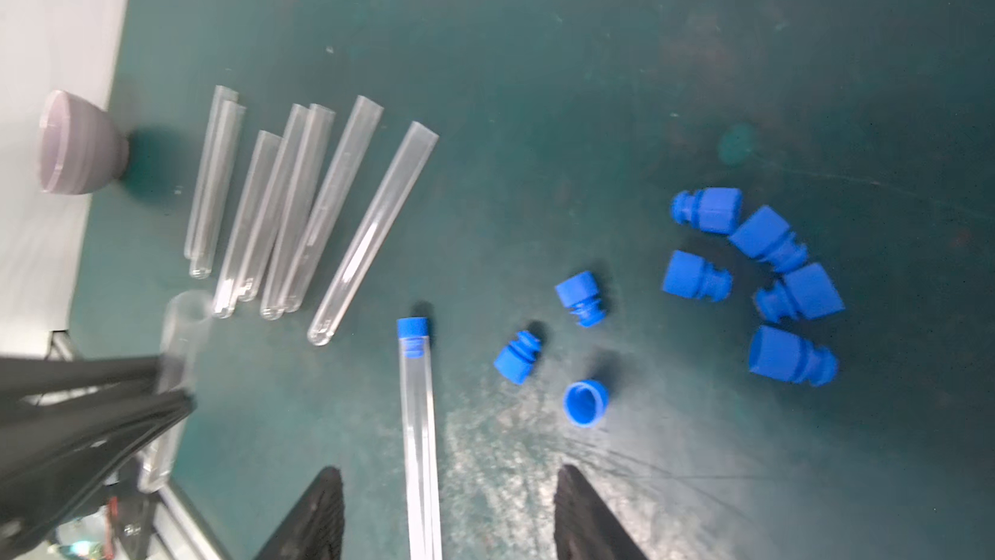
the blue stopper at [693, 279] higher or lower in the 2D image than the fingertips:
higher
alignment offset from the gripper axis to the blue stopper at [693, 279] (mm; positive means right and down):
94, -14
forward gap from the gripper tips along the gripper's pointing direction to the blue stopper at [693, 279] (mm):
72
